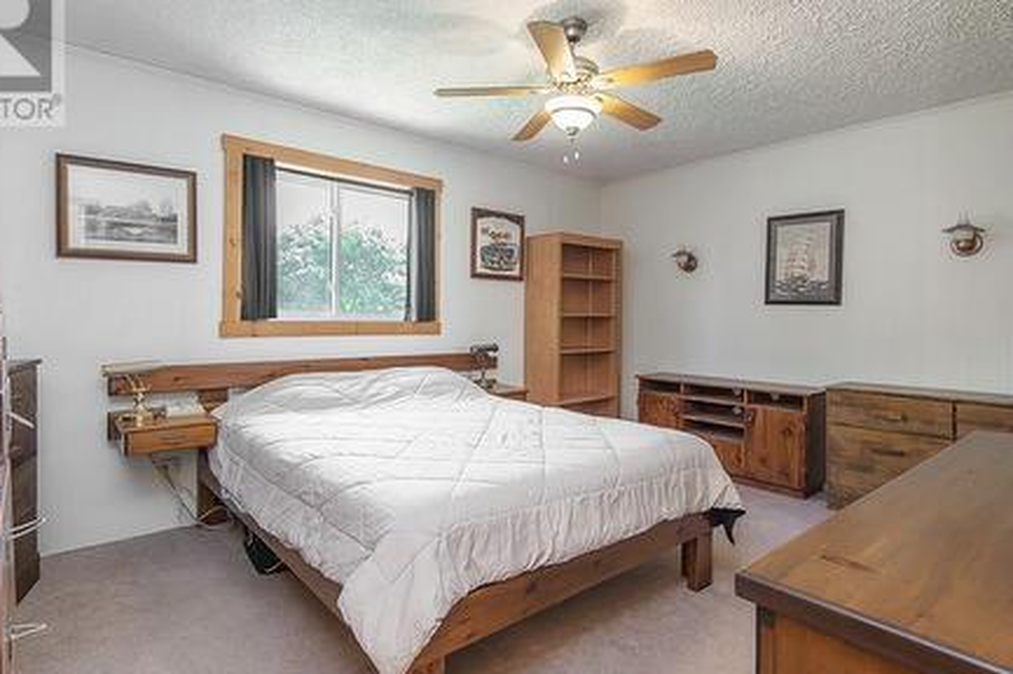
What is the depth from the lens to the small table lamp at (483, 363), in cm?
476.6
